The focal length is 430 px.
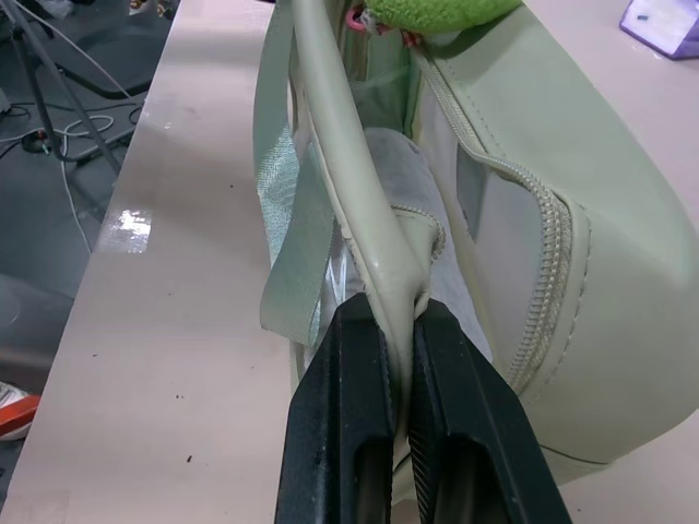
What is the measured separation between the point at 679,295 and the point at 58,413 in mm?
228

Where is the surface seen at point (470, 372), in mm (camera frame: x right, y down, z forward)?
(19, 17, 66)

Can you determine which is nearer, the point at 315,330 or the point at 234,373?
the point at 315,330

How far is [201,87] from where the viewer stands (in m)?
0.36

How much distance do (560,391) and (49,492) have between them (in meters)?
0.19

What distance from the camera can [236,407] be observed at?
197 millimetres

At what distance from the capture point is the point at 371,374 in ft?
0.21

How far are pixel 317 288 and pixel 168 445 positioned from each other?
108 millimetres

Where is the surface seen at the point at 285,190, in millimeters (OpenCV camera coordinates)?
(-23, -29, 173)

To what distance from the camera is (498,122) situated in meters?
0.12

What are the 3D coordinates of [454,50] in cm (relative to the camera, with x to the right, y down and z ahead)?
(3.7, -7.0, 14.1)

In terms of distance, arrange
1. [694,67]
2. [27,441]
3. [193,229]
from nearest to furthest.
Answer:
[27,441]
[193,229]
[694,67]

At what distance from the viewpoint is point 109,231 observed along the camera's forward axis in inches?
10.11

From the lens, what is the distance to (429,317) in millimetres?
77

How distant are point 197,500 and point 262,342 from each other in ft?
0.25

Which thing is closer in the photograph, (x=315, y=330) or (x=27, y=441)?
(x=315, y=330)

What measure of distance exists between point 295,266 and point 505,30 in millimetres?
103

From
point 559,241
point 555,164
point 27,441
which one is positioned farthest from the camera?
point 27,441

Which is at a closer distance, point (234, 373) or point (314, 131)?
point (314, 131)

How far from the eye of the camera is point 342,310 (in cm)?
8.0

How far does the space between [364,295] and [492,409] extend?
0.03 meters

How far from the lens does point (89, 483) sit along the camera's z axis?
0.570 feet

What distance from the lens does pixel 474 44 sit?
139mm
